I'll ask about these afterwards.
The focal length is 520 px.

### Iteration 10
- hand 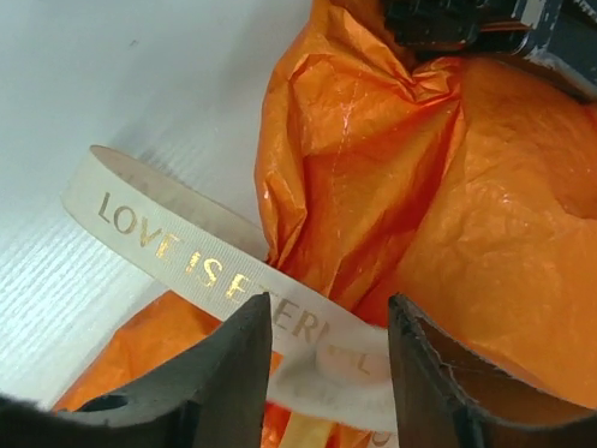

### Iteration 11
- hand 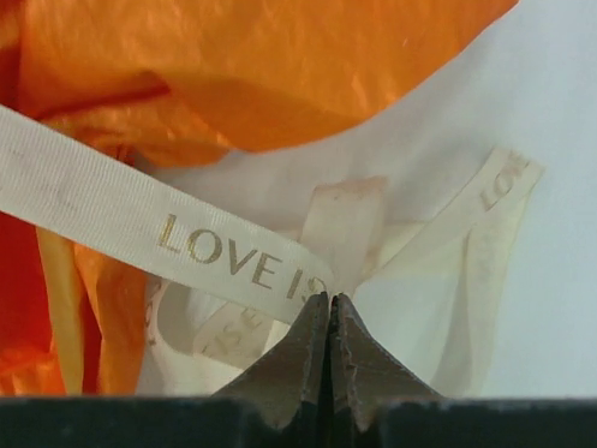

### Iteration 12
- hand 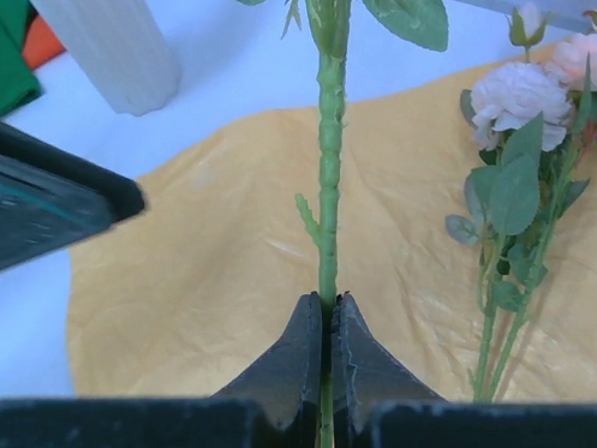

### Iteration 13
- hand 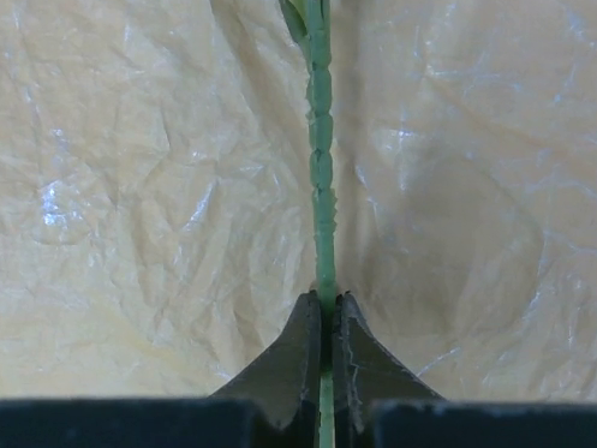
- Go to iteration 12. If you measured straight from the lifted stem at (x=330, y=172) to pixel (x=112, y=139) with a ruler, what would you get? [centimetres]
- approx. 43.6 cm
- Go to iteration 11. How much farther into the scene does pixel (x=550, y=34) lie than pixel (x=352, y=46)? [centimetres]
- approx. 10.5 cm
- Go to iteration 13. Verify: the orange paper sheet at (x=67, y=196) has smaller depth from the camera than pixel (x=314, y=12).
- no
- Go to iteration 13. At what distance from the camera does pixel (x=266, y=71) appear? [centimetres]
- approx. 13.5 cm
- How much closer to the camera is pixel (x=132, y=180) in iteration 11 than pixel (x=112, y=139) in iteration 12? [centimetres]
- 39.2 cm
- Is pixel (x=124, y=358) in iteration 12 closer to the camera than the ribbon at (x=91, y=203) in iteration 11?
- no
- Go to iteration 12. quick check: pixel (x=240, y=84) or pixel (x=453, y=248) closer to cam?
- pixel (x=453, y=248)
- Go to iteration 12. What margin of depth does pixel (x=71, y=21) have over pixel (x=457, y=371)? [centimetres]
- approx. 7.9 cm
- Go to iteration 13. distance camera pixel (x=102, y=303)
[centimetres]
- approx. 15.2 cm
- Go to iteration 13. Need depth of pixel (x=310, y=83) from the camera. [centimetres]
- approx. 13.4 cm
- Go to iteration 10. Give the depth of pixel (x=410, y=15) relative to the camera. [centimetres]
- approx. 19.3 cm
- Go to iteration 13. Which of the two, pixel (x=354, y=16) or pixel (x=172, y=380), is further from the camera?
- pixel (x=172, y=380)
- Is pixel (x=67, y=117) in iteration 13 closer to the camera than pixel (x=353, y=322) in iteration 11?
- no
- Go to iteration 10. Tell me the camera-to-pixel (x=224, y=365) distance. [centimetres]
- approx. 9.2 cm
